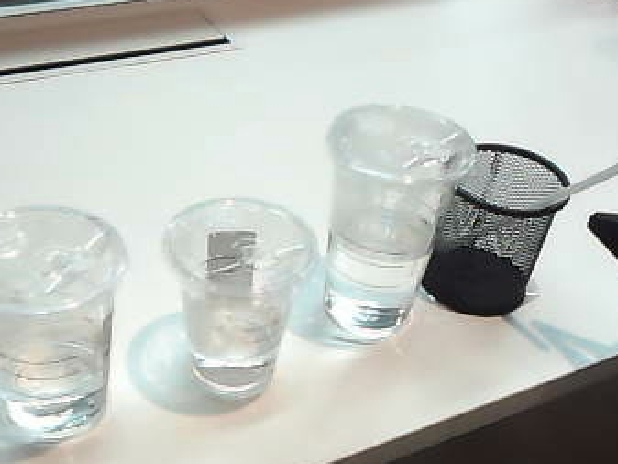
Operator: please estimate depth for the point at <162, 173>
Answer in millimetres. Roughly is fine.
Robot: 753
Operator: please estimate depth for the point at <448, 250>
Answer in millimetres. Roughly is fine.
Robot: 643
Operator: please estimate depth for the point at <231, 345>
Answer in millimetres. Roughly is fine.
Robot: 495
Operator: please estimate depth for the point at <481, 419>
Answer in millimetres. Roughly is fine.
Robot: 576
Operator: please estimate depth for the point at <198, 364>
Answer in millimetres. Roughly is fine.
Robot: 528
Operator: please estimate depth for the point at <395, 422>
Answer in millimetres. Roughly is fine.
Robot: 548
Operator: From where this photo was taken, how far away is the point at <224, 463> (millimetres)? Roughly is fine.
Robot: 504
